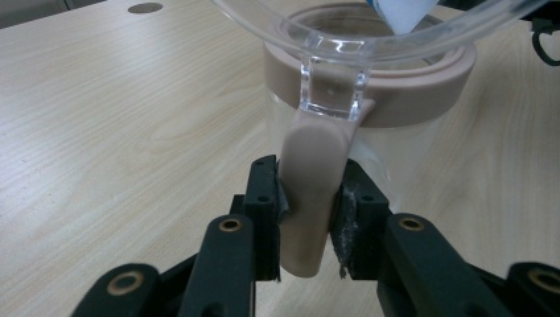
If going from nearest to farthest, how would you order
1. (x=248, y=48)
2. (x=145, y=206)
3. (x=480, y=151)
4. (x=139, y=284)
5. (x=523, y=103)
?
1. (x=139, y=284)
2. (x=145, y=206)
3. (x=480, y=151)
4. (x=523, y=103)
5. (x=248, y=48)

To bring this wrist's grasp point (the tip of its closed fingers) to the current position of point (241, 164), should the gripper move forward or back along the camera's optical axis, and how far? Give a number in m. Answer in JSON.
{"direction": "forward", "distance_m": 0.077}

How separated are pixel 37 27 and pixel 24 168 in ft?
0.939

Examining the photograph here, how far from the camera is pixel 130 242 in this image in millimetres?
150

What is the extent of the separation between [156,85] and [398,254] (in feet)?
0.853

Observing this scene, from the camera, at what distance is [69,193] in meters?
0.173

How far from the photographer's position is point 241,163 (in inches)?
7.54

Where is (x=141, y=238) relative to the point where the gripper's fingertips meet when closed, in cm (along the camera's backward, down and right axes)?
(-3.8, 3.5, -8.3)

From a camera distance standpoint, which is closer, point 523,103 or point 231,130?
point 231,130

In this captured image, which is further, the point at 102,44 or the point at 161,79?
the point at 102,44

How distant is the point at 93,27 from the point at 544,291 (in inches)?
18.41

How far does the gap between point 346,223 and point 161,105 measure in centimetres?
21.0

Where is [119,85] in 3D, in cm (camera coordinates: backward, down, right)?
(-26.2, -6.8, -14.8)

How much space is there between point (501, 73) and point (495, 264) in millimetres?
224

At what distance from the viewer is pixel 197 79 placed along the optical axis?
0.269 metres

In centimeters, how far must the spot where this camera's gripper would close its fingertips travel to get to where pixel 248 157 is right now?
8.7

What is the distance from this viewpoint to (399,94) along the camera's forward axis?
0.075 meters

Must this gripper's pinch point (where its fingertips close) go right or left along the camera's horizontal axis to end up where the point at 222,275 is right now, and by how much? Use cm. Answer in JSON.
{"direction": "left", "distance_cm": 2.0}

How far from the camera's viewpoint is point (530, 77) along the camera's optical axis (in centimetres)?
27.3

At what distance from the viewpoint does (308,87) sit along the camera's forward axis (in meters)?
0.068

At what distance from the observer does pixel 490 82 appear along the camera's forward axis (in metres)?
0.267

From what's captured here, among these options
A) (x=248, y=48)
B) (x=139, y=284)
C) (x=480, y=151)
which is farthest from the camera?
(x=248, y=48)

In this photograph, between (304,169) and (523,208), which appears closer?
(304,169)

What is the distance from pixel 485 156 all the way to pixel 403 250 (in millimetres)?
182

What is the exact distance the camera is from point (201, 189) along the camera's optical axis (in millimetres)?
175

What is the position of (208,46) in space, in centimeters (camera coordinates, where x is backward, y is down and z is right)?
(-32.2, -12.6, -8.1)

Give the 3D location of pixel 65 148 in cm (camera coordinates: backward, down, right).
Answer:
(-20.1, -0.7, -15.2)
